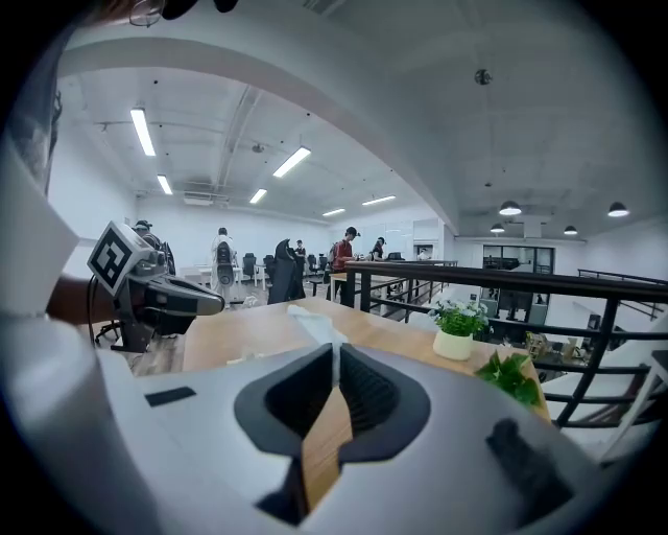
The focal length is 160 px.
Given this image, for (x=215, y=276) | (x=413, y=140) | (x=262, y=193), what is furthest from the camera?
(x=262, y=193)

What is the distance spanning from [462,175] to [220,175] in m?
6.727

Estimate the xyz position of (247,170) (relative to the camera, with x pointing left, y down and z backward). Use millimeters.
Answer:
(2655, -2850, -3847)

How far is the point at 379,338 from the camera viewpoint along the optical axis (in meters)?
0.562

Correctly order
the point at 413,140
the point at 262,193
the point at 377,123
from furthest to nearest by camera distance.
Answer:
the point at 262,193 → the point at 413,140 → the point at 377,123

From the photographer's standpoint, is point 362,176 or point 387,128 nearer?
point 387,128

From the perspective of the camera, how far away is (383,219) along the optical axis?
225.09 inches

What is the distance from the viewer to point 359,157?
3.566 metres

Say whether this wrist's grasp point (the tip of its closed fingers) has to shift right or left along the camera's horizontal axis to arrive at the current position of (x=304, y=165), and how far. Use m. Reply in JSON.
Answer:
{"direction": "left", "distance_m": 0.937}

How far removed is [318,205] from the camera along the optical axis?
6233 millimetres

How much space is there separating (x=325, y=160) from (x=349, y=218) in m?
2.693

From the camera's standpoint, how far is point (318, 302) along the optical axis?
1.013m

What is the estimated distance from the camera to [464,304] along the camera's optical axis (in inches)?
15.91

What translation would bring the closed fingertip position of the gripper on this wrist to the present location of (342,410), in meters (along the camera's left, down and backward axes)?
(-0.017, 0.238, -0.151)

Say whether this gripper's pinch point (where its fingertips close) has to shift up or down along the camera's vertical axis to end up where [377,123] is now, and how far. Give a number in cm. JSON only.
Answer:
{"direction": "up", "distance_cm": 138.8}

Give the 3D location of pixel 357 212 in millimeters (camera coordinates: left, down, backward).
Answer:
(-783, -2210, -6119)

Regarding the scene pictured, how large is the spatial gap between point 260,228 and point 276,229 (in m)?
0.630

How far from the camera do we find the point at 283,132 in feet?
8.499

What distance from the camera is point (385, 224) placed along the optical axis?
5.646 meters

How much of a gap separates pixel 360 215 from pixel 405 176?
14.188 ft

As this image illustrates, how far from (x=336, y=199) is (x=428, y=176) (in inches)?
173.10

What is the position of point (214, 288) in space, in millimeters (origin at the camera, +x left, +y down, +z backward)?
(2367, 410, -2556)

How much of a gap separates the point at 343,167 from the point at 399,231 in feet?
9.428

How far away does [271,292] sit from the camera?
139.5 cm

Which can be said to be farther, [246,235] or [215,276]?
[246,235]

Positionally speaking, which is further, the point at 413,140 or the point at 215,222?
the point at 215,222

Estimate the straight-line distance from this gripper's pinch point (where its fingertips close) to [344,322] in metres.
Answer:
0.639
